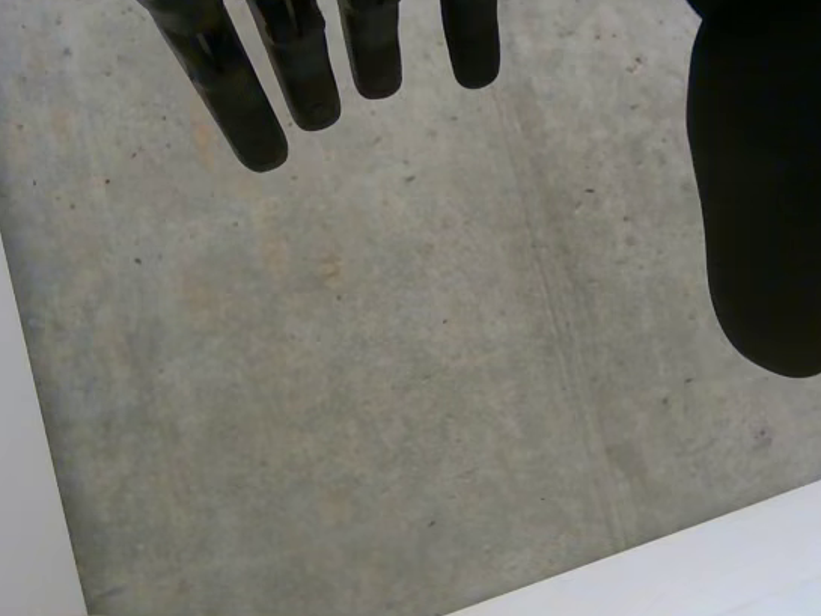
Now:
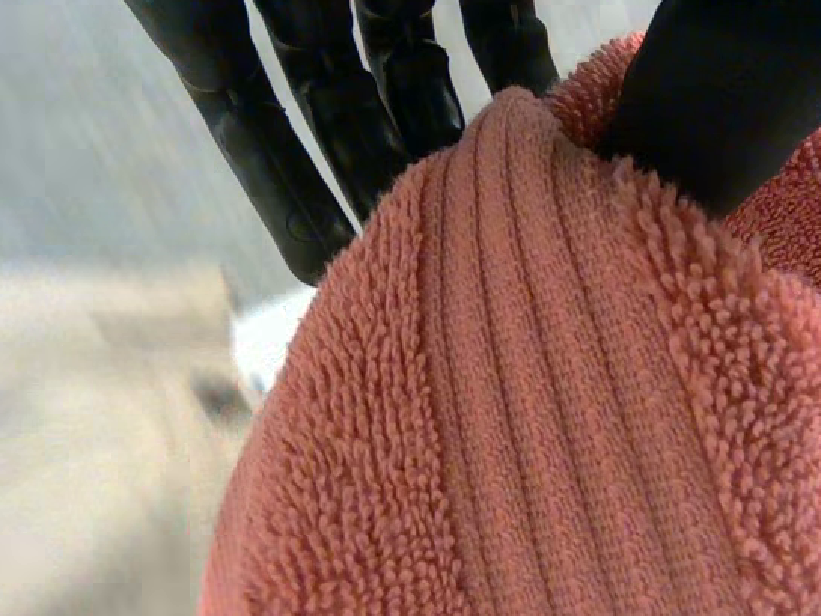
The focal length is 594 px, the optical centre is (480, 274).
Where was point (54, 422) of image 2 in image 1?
out of view
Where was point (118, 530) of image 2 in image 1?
out of view
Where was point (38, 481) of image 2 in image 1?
out of view
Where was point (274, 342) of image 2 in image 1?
out of view
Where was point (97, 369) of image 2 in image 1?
out of view
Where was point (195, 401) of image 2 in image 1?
out of view
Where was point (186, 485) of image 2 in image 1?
out of view
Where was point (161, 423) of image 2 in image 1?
out of view
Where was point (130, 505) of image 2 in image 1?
out of view
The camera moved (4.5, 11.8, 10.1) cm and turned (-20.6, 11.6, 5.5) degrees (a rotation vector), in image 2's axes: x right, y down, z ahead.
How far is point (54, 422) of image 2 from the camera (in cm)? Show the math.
Match in image 1: out of view, so can't triangulate
Depth ~ 20.1 cm
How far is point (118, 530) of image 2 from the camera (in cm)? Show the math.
Match in image 1: out of view, so can't triangulate
Depth ~ 17.2 cm
